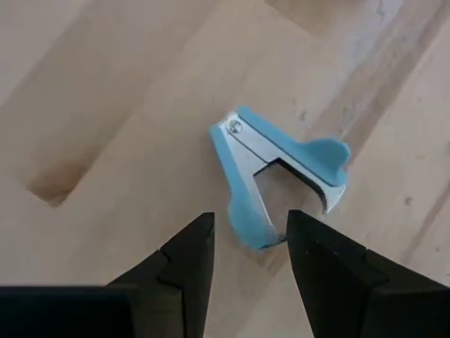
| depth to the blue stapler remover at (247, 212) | 11.1 centimetres |
